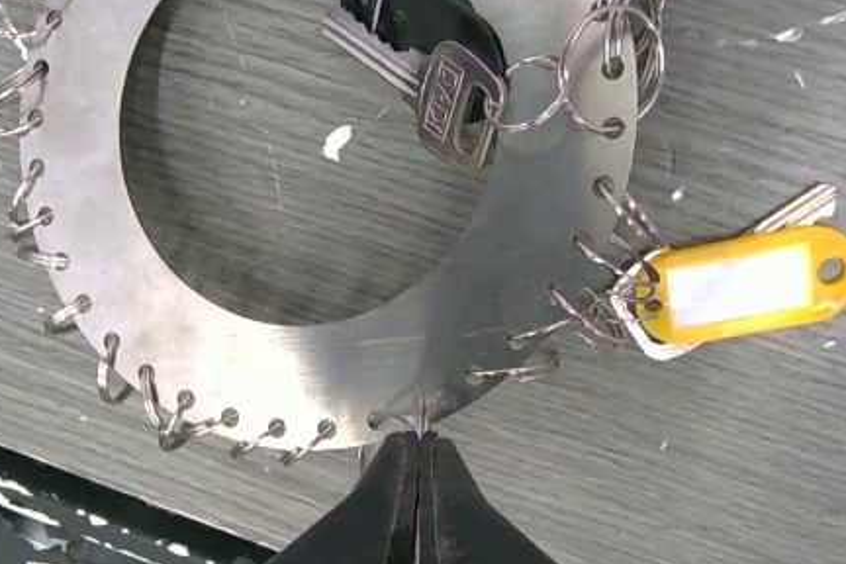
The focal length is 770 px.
Query: How far is the yellow-tagged key near (782, 279) from the end of the gripper fingers? Measure in inches. Round it. Return JSON.
Result: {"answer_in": 3}
Query: Is the gripper's aim off the silver key near (437, 83) by no more than 0.7in? Return JSON.
Result: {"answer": false}
